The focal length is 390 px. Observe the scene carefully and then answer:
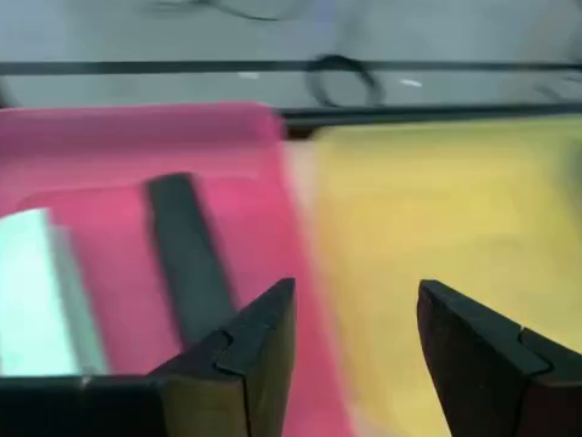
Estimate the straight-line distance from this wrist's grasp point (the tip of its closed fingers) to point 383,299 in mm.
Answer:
173

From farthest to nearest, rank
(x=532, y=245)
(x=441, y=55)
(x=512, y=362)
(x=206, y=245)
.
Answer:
(x=441, y=55) → (x=532, y=245) → (x=206, y=245) → (x=512, y=362)

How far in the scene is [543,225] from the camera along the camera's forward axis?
32.3cm

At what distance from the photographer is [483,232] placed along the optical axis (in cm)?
31.2

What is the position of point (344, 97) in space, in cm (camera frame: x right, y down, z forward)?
(21.8, -48.4, 157.1)

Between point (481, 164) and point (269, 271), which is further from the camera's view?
point (481, 164)

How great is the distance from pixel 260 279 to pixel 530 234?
0.754 ft

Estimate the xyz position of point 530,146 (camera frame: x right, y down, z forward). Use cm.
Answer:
(20.4, -6.2, 32.1)

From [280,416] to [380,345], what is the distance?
7.22 inches

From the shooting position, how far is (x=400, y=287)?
0.278 meters

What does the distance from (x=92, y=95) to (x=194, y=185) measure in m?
1.450

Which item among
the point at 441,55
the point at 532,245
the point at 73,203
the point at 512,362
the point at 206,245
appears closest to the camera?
the point at 512,362

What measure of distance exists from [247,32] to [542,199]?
169.3 centimetres

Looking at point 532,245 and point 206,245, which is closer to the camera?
point 206,245

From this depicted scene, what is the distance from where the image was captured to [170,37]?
1.684 m

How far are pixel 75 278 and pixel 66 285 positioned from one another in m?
0.014

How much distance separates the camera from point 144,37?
1.663m

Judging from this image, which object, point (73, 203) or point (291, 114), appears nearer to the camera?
point (73, 203)

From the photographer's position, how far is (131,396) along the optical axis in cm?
3.7

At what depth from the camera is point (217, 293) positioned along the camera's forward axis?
0.204 metres

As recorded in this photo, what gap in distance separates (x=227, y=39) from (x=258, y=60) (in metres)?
0.181

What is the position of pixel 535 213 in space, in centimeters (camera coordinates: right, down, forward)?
(21.4, -0.5, 32.9)

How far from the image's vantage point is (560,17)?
7.452 ft

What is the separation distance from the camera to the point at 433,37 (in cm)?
196.3

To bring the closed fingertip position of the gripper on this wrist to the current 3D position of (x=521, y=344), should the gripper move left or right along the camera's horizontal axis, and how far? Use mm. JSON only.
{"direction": "right", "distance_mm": 22}

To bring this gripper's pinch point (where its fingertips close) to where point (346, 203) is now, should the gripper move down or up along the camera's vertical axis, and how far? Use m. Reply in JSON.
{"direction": "up", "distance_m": 0.032}

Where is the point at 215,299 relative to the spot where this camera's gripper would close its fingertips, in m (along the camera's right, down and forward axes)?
(-0.056, 0.021, 0.094)
